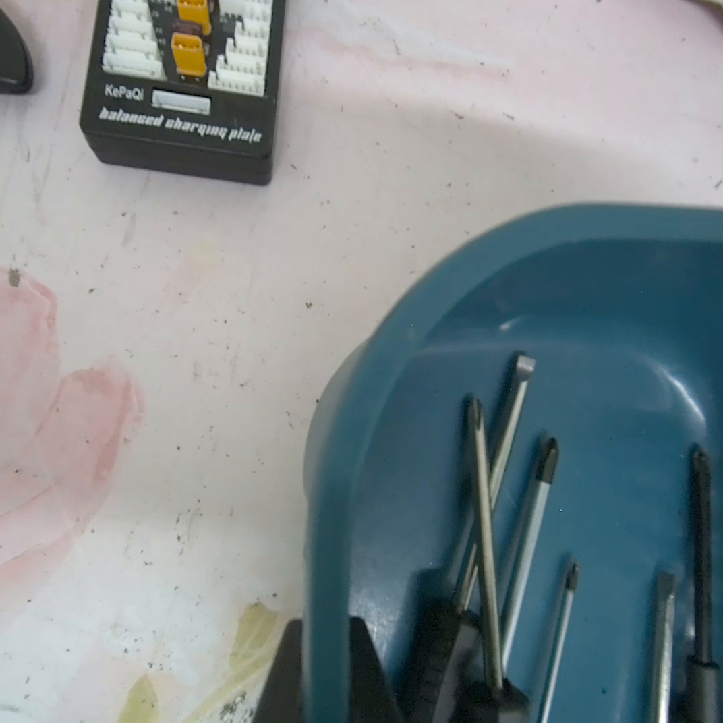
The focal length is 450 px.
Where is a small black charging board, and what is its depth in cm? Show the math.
Position in the image: (180, 86)
Edges: (87, 74), (278, 90)
Size in the image = √((278 − 87)² + (90 − 74)²) = 192 px
Actual size ≈ 6.7 cm
Distance from the camera = focal length × actual size ÷ size in the image = 450 × 6.7 ÷ 192 = 15.7 cm
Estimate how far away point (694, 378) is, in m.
0.149
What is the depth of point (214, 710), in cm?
15.2
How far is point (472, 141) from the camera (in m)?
0.187
